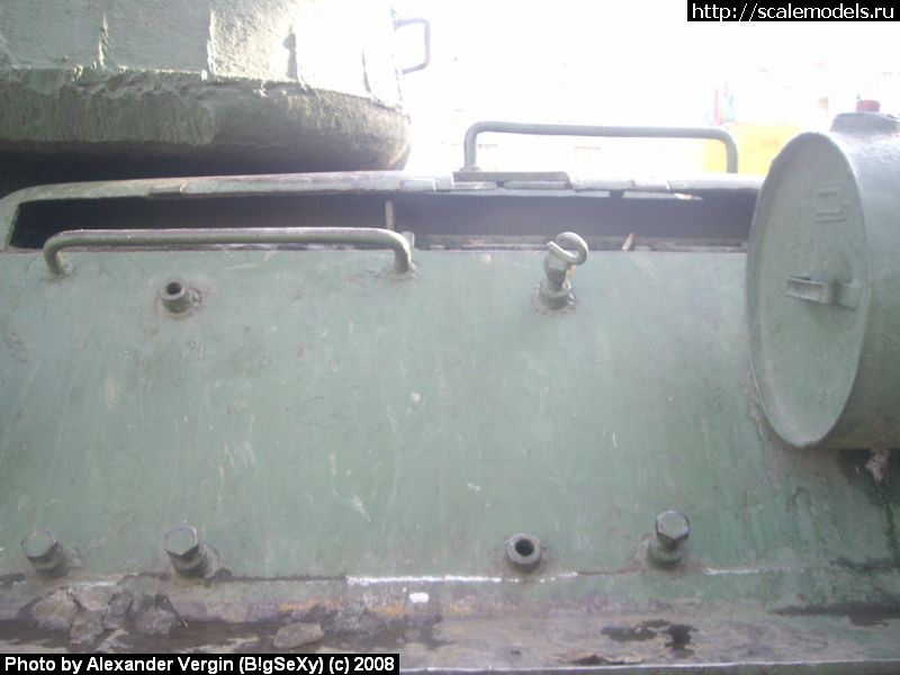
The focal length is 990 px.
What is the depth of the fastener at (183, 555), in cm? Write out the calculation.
Edge pixels: (175, 527), (198, 577)
Real size ≈ 6.6 cm
Size in pixels = √((198 - 175)² + (577 - 527)²) = 55 px
Distance from the camera = focal length × real size / size in pixels = 990 × 6.6 / 55 = 118.8 cm
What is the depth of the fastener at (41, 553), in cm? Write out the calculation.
Edge pixels: (32, 531), (58, 576)
Real size ≈ 6.2 cm
Size in pixels = √((58 - 32)² + (576 - 531)²) = 52 px
Distance from the camera = focal length × real size / size in pixels = 990 × 6.2 / 52 = 118.0 cm
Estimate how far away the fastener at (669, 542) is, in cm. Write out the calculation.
Edge pixels: (676, 510), (661, 566)
Real size ≈ 7.0 cm
Size in pixels = √((676 - 661)² + (566 - 510)²) = 58 px
Distance from the camera = focal length × real size / size in pixels = 990 × 7.0 / 58 = 119.5 cm
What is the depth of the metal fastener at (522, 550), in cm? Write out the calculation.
Edge pixels: (524, 533), (524, 572)
Real size ≈ 4.7 cm
Size in pixels = 572 - 533 = 39 px
Distance from the camera = focal length × real size / size in pixels = 990 × 4.7 / 39 = 119.3 cm
